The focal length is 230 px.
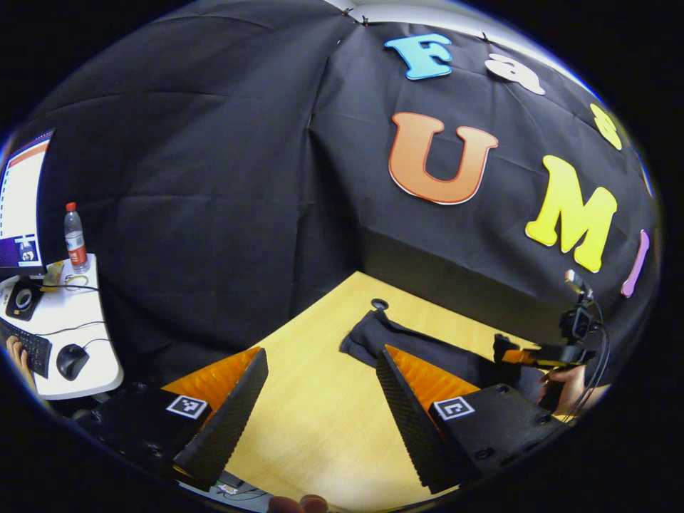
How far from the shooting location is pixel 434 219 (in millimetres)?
612

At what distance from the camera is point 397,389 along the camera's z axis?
0.10 metres

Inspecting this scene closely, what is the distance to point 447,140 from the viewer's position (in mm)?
538

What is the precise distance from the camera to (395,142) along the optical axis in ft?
1.99

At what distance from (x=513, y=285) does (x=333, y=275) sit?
637 mm

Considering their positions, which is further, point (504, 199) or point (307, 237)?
point (307, 237)

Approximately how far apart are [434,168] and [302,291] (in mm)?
696

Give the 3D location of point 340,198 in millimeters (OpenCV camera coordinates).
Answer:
(-2, -215, 720)

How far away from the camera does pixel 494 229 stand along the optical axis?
534 millimetres

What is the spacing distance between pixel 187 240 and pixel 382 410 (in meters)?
0.67

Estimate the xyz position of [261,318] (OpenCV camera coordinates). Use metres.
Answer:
(-0.315, 0.277, 0.832)

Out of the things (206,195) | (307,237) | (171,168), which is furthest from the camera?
(307,237)

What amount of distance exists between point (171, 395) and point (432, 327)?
649 millimetres

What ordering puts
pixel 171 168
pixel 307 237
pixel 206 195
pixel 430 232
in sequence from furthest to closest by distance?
pixel 307 237 → pixel 430 232 → pixel 206 195 → pixel 171 168

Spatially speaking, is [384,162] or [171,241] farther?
[384,162]

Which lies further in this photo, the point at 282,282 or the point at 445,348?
the point at 282,282

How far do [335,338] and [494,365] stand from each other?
15.93 inches

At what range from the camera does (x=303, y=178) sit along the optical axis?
2.335 ft

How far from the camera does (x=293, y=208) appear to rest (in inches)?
28.92

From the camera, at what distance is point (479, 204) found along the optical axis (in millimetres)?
540

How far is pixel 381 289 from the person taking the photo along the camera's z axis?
740 millimetres

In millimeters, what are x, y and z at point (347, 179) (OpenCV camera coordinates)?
(19, -277, 683)

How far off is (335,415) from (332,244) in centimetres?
62.3
